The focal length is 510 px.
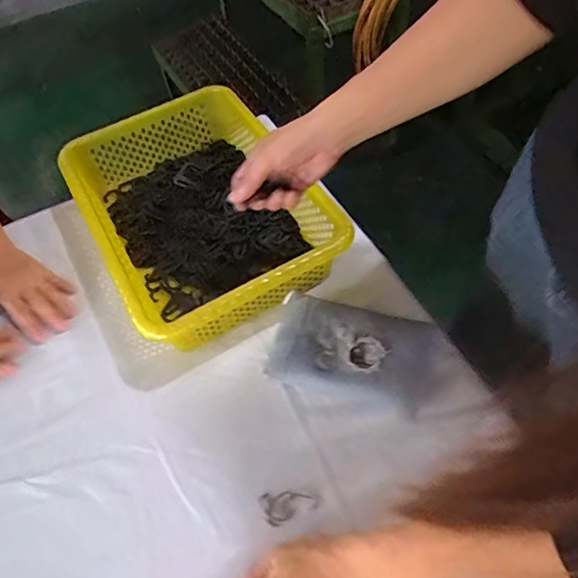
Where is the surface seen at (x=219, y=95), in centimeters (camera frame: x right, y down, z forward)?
(-10.0, -28.0, 73.1)

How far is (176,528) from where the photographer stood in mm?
477

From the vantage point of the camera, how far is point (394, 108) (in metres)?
0.45

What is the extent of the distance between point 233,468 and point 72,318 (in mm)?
280

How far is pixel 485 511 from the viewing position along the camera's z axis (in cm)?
37.3

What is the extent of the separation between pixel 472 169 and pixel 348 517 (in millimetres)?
405

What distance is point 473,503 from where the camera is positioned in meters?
0.38

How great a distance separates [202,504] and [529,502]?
11.43 inches

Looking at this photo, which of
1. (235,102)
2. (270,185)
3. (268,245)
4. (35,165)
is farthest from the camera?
(35,165)

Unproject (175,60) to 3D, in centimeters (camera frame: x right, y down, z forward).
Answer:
(-36.3, -73.2, 161.7)

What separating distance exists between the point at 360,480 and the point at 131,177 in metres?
0.52

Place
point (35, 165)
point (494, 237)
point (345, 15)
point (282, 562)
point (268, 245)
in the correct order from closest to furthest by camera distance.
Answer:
point (282, 562), point (494, 237), point (268, 245), point (345, 15), point (35, 165)

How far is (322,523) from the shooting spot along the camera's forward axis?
0.47 m

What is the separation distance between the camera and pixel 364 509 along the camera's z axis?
0.47m

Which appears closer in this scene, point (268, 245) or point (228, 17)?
point (268, 245)

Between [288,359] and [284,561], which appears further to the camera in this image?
[288,359]

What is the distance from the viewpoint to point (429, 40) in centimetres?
41.7

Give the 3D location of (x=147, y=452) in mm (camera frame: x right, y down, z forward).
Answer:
(-146, 169, 523)

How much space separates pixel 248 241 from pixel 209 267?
5.9 centimetres

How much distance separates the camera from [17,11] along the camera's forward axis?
2.24 m

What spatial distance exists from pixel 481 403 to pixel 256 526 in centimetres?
24.6

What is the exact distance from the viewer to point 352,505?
471 millimetres

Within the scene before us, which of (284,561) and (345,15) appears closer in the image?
(284,561)
